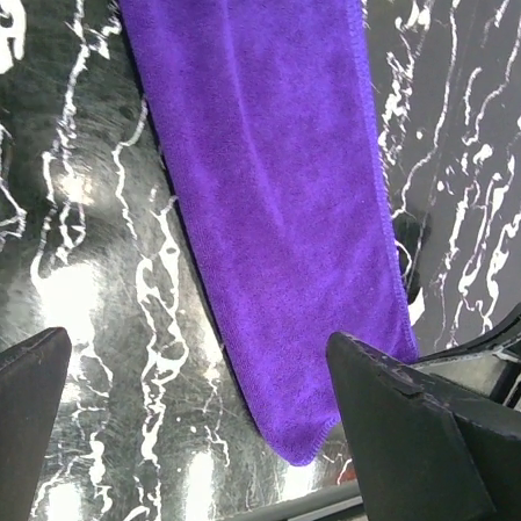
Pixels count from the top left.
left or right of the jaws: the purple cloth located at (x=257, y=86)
Right.
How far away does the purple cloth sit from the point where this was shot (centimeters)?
Roughly 24.6 centimetres.
